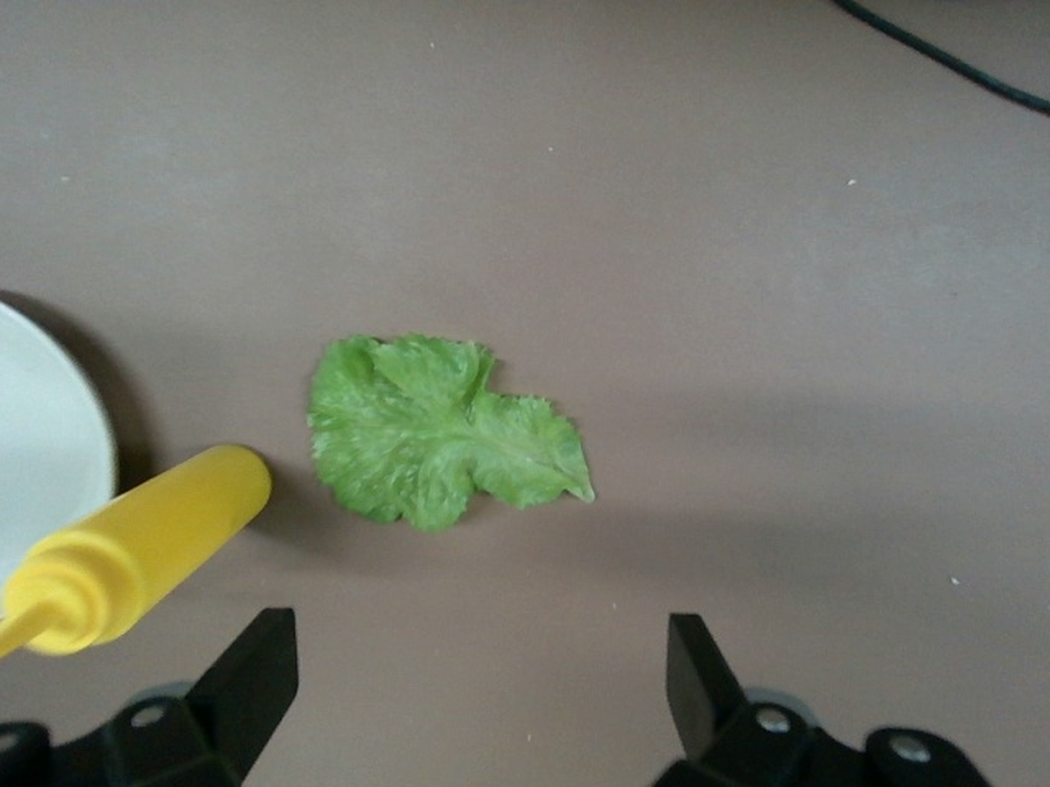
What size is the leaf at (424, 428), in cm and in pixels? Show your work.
Actual span ≈ 14.1 cm
Edge pixels: (311, 450), (550, 404)
Span in the image = √((550 - 311)² + (450 - 404)²) = 243 px
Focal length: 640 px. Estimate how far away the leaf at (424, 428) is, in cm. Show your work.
Distance from the camera = focal length × actual span / span in the image = 640 × 14.1 / 243 = 37.1 cm
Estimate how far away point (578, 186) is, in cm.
34.7
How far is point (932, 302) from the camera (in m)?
0.359
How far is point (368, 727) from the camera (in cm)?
40.5
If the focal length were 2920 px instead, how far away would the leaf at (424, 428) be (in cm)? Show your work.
Distance from the camera = focal length × actual span / span in the image = 2920 × 14.1 / 243 = 169.4 cm
